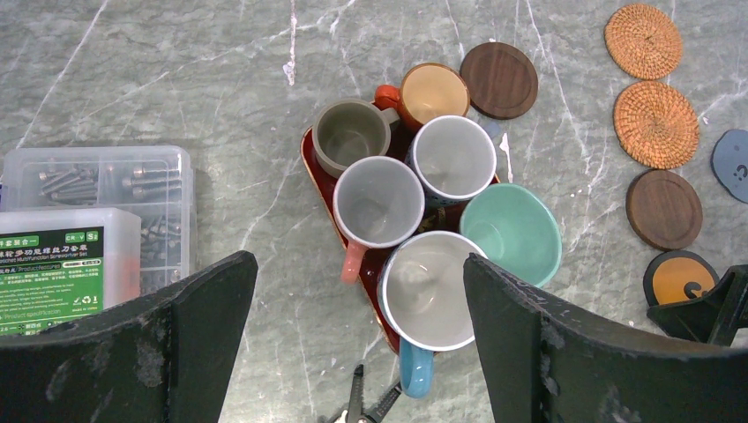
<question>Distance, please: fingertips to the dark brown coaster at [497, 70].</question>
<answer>348 mm</answer>
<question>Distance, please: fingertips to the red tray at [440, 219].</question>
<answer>238 mm</answer>
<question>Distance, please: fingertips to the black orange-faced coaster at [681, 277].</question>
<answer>429 mm</answer>
